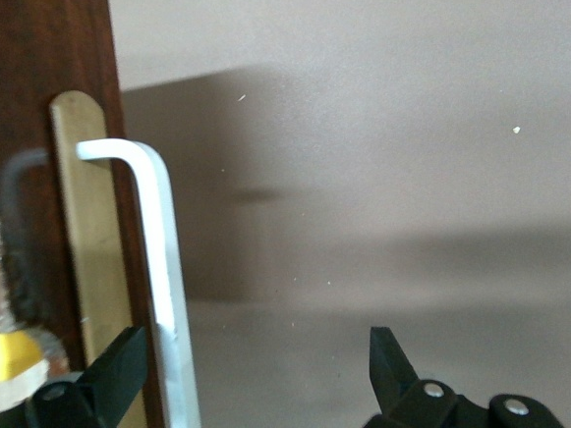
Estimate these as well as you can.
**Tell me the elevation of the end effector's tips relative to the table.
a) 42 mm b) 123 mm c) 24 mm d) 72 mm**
b

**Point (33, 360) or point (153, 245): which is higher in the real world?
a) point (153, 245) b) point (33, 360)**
b

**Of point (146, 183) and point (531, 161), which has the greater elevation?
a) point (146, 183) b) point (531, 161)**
a

